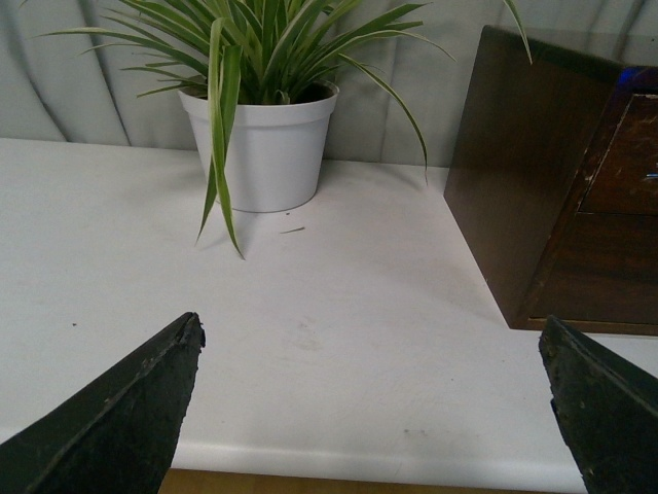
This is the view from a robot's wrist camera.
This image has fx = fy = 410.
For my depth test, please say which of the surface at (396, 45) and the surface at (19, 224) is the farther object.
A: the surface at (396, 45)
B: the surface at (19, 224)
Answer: A
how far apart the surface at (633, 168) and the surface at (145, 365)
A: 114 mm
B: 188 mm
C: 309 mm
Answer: C
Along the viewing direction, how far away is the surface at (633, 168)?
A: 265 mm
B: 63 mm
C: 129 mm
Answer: A
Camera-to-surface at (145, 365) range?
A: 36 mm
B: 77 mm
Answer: B
